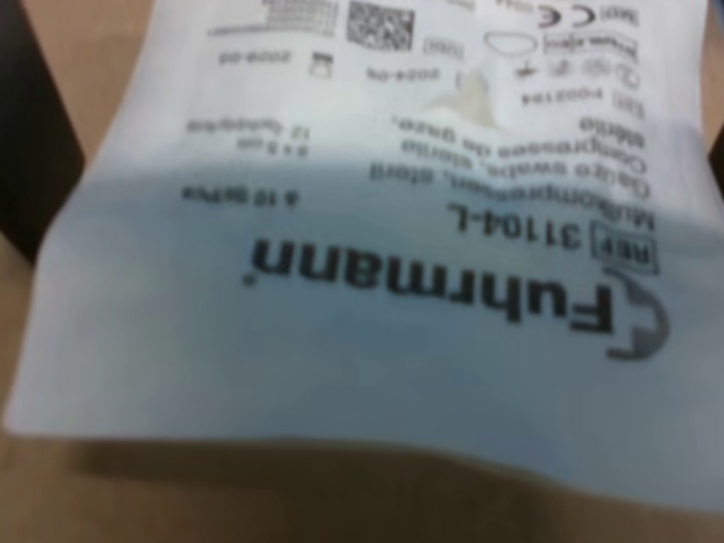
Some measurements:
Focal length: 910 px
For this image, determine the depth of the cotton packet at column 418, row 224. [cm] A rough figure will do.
9 cm.

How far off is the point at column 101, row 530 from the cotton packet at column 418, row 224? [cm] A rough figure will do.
I get 5 cm.

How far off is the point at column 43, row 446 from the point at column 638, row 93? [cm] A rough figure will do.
Roughly 8 cm in a straight line.

